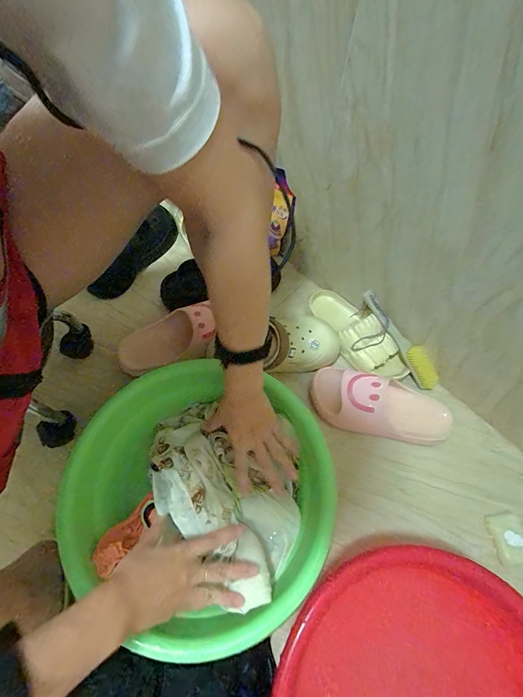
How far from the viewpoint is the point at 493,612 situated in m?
0.404

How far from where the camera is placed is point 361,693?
40.3 centimetres

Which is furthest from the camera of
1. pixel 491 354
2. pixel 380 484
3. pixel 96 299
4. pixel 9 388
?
pixel 96 299

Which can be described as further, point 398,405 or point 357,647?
point 398,405

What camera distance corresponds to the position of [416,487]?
0.586 meters

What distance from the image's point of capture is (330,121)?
0.508 meters

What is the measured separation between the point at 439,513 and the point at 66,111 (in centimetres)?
70.7

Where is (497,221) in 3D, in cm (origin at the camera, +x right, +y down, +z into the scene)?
(30.5, -16.5, 42.4)

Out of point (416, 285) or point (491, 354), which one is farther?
point (416, 285)

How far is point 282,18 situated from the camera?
43.7 centimetres

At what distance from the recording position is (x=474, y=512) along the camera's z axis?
0.568m

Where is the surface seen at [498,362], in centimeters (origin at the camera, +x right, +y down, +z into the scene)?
(38.5, 2.2, 53.2)

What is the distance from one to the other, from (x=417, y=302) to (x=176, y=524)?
0.547 m

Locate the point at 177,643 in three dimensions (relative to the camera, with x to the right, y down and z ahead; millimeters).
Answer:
(-97, 344, 381)

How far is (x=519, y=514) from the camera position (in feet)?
1.842

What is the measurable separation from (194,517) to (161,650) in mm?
139

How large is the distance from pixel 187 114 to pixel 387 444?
0.599 m

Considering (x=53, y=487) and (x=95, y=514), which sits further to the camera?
(x=53, y=487)

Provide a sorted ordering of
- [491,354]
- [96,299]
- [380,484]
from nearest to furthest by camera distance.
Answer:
[491,354] → [380,484] → [96,299]

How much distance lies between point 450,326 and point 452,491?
0.965 ft

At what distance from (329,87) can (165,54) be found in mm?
393

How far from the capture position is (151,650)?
37.4cm

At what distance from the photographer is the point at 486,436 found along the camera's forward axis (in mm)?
611
